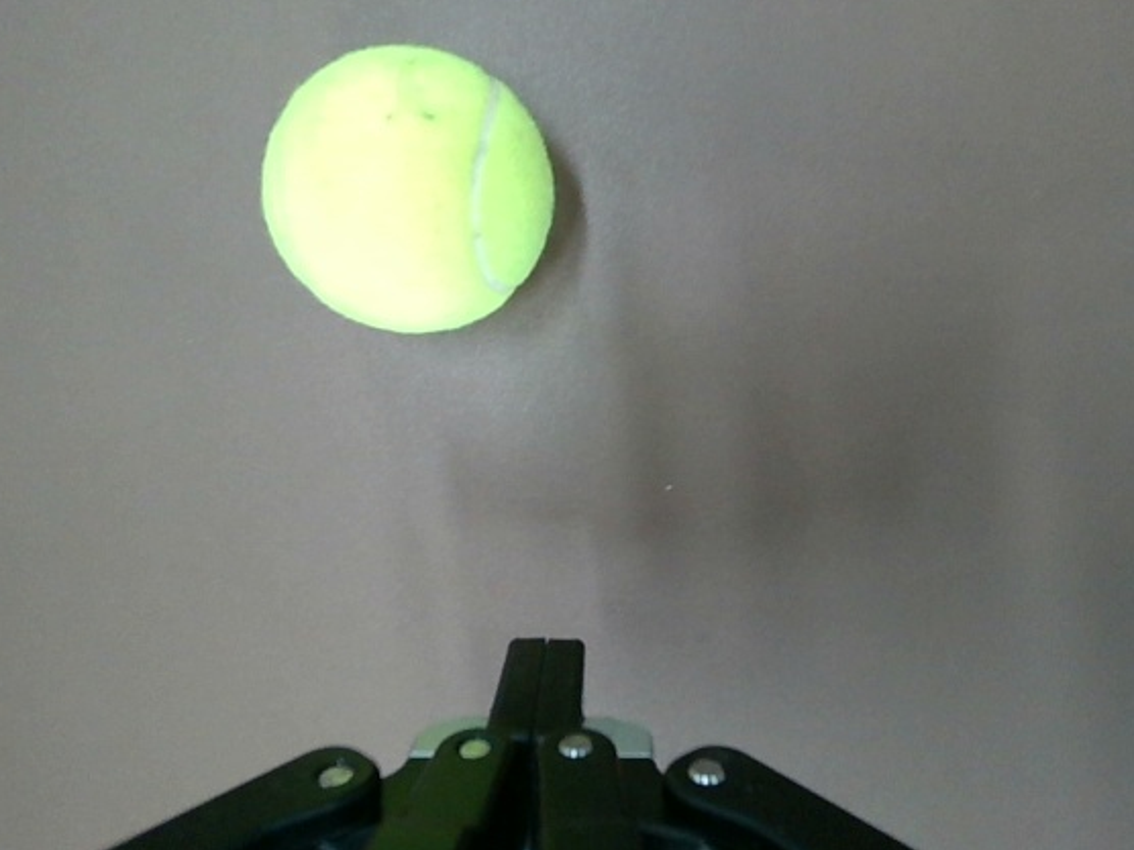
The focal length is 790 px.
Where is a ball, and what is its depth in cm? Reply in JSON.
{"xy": [406, 188], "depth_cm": 16.7}
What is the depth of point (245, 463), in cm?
23.9
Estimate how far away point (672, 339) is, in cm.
22.6
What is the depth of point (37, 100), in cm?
22.6
